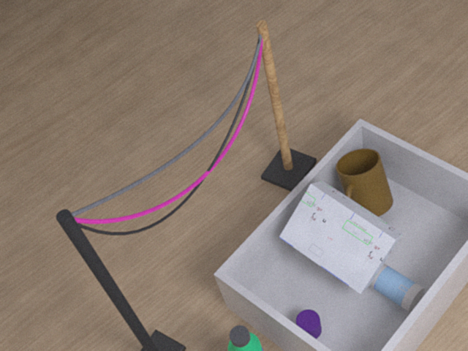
> how wide the box is?
165 mm.
> I want to know how far the cylinder is from the camera.
1169 mm.
